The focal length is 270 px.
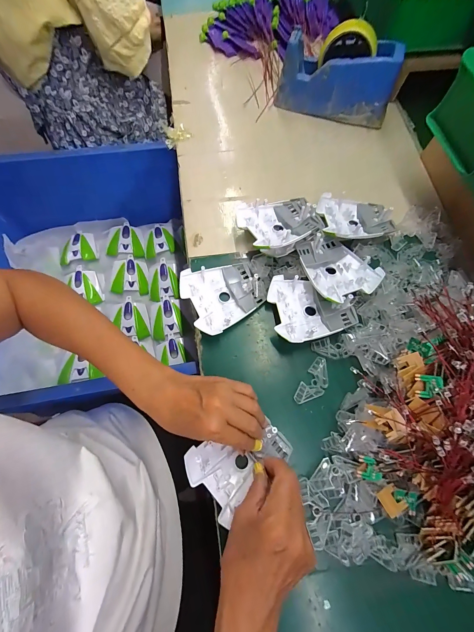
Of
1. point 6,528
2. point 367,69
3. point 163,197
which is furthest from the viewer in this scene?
point 163,197

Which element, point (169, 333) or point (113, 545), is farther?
point (169, 333)

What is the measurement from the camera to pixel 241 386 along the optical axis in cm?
30.0

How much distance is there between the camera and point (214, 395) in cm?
26.9

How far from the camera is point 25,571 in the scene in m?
0.206

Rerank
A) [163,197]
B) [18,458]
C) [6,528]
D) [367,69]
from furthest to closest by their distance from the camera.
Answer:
[163,197]
[367,69]
[18,458]
[6,528]

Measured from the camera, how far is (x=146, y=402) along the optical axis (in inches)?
10.97

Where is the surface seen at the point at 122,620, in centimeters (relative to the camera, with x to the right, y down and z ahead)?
(-12.7, 33.9, 29.7)

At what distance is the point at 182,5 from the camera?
694mm

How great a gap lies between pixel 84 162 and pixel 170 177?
175 mm

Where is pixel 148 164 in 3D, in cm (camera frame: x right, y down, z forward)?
(-19.3, -33.1, 58.1)

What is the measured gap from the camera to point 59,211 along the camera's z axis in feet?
2.129

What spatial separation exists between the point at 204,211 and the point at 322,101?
304mm

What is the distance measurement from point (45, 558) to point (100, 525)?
3.29 inches

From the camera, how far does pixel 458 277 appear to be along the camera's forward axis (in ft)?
1.267

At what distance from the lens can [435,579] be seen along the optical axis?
0.282 metres

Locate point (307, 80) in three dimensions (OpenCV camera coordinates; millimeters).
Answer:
(124, -414, 468)

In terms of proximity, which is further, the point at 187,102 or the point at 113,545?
the point at 187,102

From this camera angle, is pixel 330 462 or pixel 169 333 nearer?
pixel 330 462

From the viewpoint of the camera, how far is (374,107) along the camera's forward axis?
46.9cm

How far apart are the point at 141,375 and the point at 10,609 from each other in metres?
0.184

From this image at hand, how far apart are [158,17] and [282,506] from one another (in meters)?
1.067

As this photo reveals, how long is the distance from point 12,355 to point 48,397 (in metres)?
0.310
